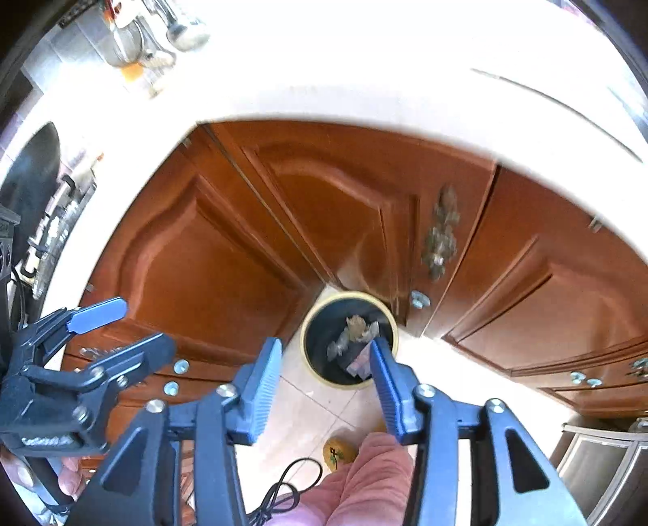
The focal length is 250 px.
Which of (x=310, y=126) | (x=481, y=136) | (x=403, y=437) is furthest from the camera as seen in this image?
(x=310, y=126)

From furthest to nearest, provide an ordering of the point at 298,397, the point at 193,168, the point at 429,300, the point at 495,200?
the point at 298,397 → the point at 429,300 → the point at 193,168 → the point at 495,200

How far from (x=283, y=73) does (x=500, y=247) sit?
234 millimetres

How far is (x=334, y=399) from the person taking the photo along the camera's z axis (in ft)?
2.368

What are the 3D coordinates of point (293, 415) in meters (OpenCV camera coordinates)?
(-0.109, 0.459, 0.735)

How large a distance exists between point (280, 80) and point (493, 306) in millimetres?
356

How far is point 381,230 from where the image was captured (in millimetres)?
284

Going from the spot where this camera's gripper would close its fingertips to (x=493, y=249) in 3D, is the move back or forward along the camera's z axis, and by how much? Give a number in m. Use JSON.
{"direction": "forward", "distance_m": 0.054}

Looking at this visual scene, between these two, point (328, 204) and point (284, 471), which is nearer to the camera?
point (328, 204)

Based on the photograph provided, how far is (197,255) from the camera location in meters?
0.381

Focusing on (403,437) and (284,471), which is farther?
(284,471)

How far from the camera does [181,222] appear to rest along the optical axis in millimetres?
321

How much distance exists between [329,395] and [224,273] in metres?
0.518

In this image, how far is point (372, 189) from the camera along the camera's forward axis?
219 mm

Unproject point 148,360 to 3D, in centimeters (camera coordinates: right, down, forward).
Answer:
(-9.1, 4.2, 9.8)

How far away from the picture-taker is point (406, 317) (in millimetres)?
550

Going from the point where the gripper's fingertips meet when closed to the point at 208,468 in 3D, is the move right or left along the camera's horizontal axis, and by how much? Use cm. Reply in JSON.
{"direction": "left", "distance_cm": 3.2}

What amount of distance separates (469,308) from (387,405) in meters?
0.317

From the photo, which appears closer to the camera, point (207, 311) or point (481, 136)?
point (481, 136)

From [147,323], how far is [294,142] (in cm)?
35.7

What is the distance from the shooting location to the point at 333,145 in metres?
0.190

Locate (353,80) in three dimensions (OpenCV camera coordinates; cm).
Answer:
(1.7, -11.9, 11.3)

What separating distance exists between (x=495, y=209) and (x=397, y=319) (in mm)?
533

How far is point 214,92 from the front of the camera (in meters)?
0.179

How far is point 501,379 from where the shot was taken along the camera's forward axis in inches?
22.70

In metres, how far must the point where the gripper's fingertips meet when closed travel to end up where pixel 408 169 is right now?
0.136

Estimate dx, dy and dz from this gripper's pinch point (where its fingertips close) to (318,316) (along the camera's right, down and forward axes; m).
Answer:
(-0.018, 0.061, 0.496)
